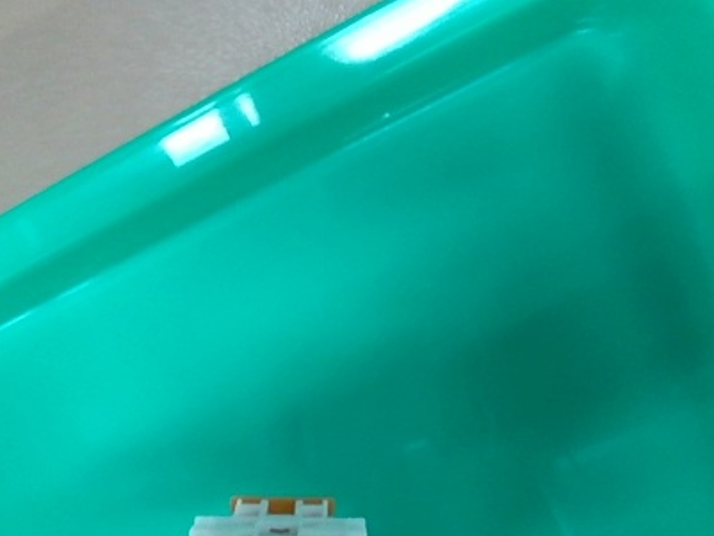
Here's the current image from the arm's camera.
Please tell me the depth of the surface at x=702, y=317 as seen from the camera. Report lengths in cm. Approximately 18.9 cm
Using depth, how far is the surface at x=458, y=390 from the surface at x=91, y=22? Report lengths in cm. Approximately 13.9 cm
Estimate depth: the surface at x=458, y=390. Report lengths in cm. Approximately 19.9 cm
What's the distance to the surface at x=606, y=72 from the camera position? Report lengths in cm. Approximately 17.2 cm
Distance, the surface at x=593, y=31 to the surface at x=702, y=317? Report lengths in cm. Approximately 8.1 cm
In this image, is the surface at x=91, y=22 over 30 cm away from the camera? No
